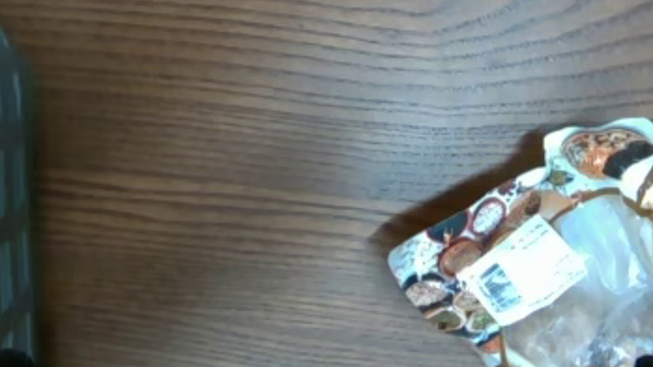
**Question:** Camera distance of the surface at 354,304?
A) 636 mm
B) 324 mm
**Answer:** B

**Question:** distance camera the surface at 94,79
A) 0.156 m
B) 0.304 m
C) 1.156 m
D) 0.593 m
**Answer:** B

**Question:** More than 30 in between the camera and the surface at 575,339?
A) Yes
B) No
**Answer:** B

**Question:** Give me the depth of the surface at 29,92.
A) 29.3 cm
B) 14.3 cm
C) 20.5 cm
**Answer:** A

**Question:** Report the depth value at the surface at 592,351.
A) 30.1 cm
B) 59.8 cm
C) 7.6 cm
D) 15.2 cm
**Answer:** A

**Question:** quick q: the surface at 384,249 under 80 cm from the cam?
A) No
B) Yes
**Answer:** B

